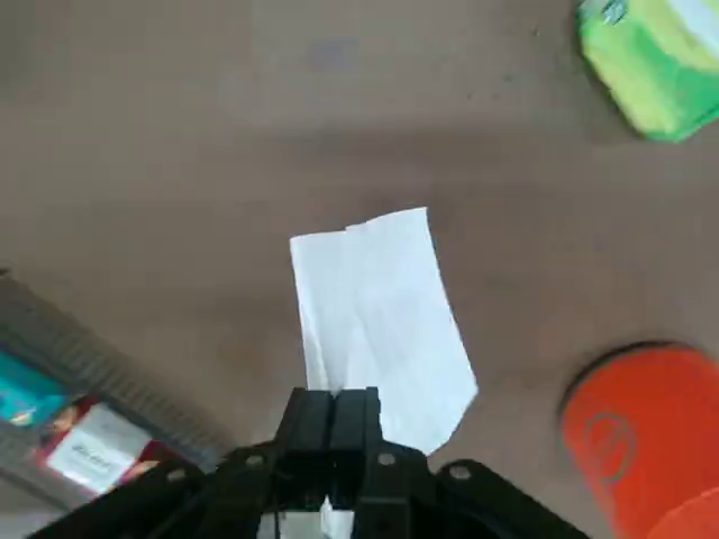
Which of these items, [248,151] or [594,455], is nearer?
[248,151]

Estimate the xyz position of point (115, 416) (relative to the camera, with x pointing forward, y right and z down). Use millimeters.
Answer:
(500, -288, 165)

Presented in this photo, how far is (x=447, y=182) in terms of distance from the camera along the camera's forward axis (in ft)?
1.299

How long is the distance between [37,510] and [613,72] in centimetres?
78.2

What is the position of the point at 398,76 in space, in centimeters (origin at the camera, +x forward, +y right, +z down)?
(36.1, 2.9, -16.5)

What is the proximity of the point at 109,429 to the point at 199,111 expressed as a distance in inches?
14.36

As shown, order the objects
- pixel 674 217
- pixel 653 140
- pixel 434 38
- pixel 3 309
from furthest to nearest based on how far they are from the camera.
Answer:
pixel 3 309 > pixel 674 217 > pixel 653 140 > pixel 434 38

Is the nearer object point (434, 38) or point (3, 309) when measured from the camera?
point (434, 38)

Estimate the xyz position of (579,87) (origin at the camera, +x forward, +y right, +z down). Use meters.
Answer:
(0.361, 0.181, -0.157)

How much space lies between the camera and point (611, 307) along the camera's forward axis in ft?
1.456

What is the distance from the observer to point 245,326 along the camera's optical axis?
0.465m

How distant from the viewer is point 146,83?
368mm

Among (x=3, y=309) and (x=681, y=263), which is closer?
(x=681, y=263)

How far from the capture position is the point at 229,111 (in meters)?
0.375

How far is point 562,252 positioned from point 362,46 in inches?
10.38

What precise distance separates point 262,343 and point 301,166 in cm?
19.8

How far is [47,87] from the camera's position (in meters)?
0.371

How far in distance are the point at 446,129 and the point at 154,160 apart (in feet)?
0.867

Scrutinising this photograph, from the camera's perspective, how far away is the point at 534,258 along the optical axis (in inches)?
16.72

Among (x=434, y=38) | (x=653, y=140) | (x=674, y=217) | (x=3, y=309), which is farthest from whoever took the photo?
(x=3, y=309)

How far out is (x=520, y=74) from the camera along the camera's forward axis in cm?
35.8

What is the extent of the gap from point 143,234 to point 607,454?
0.493m

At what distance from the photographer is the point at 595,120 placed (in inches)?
14.61
